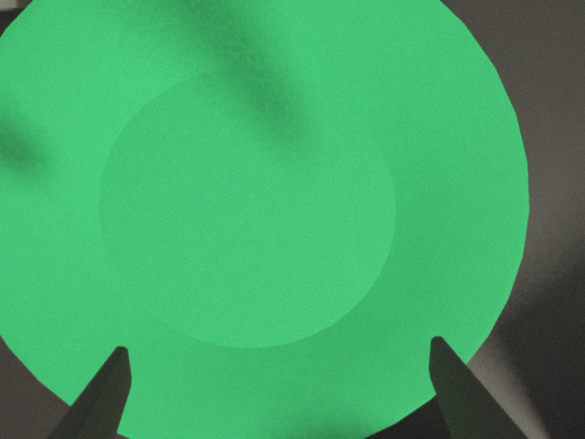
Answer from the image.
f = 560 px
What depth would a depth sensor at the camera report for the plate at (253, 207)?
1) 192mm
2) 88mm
1)
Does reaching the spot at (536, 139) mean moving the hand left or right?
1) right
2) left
1)
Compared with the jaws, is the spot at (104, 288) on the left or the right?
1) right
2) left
2)
